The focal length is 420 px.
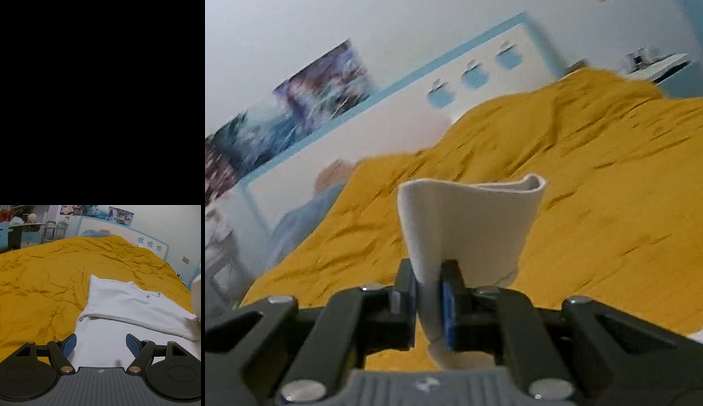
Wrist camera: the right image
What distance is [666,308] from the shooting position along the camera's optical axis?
38.3 cm

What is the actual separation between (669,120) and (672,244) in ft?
1.515

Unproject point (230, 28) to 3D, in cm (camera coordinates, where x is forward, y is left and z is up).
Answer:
(162.4, 103.7, 79.3)

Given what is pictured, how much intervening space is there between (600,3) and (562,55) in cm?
30.5

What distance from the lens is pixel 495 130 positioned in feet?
3.973

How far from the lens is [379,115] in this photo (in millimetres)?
1628

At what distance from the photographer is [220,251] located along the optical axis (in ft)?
5.797

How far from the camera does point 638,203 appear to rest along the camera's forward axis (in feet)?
1.992

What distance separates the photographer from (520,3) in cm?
160.7

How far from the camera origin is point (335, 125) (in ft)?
5.443

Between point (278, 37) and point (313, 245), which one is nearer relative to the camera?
point (313, 245)

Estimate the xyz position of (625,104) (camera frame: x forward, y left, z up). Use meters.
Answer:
(1.060, -0.473, 0.262)

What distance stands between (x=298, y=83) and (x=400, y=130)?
522mm

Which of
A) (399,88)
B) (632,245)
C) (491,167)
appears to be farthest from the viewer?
(399,88)

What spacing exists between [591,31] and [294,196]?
58.00 inches

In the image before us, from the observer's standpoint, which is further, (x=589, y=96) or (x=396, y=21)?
(x=396, y=21)

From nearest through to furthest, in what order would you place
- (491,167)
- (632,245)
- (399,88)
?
(632,245) → (491,167) → (399,88)

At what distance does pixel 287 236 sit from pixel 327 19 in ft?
3.067

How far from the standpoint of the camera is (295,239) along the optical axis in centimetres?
134.1

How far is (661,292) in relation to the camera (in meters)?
0.407

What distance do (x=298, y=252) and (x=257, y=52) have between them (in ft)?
3.311

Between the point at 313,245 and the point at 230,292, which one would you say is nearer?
the point at 313,245

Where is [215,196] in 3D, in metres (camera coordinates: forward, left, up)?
(1.818, 1.164, 0.013)
